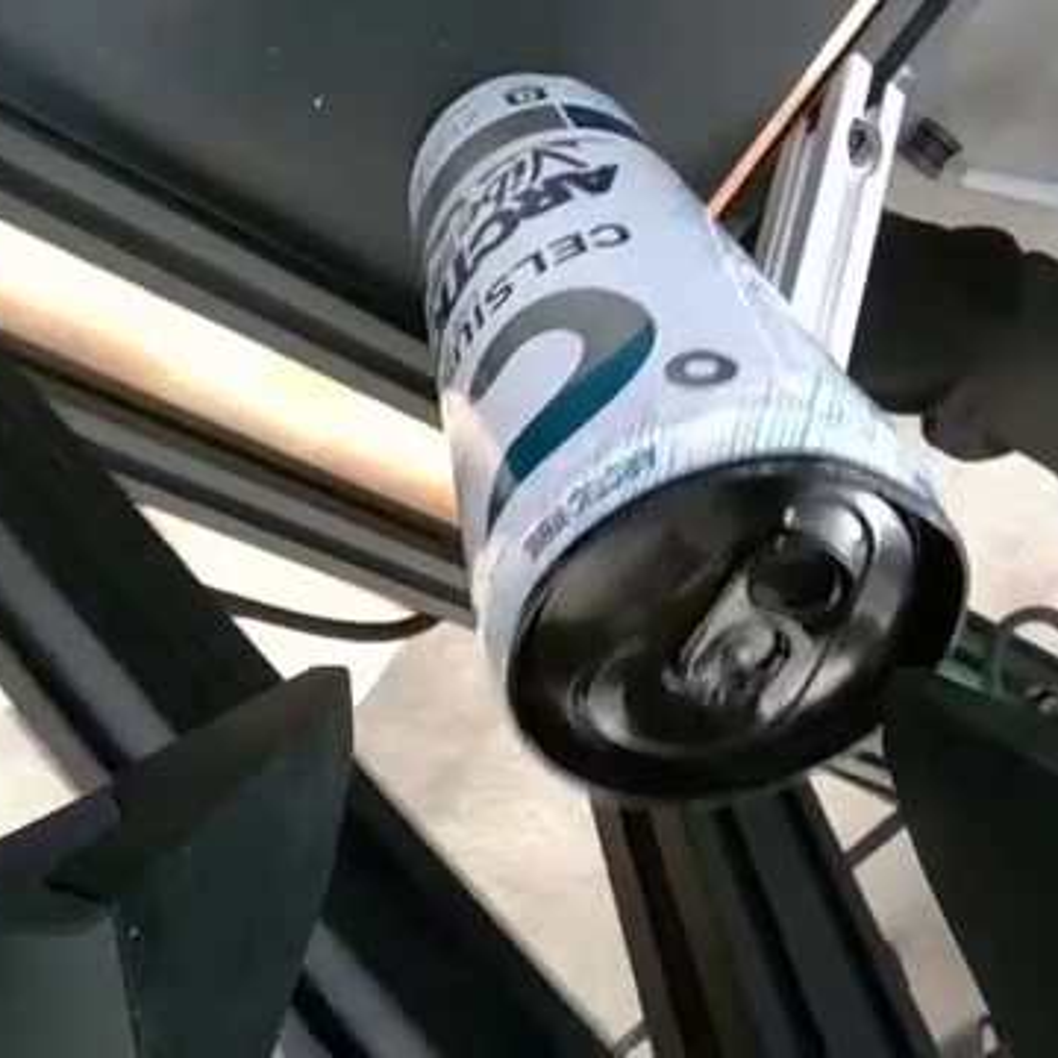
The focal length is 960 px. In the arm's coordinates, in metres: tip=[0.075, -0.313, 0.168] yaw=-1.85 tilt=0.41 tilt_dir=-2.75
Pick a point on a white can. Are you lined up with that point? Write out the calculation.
White can: pixel (653, 501)
Spot straight below the gripper: (610, 688)
Error right in the picture ≈ 0.004 m
Error up in the picture ≈ 0.027 m
Picture right, in the arm's axes = (cos(yaw), sin(yaw)) = (cos(-1.85), sin(-1.85)) = (-0.276, -0.961)
Picture up, in the arm's axes = (-sin(yaw), cos(yaw)) = (0.961, -0.276)
Move = error right × picture right + error up × picture up = 0.004 × (-0.276, -0.961) + 0.027 × (0.961, -0.276) = (0.025, -0.011) m
New position = tip + move = (0.075, -0.313) + (0.025, -0.011) = (0.100, -0.324) m
Distance to move = √(0.025² + (-0.011)²) = 0.027 m
Lined up (within 0.02 m)? 0.027 ≥ 0.02, so no
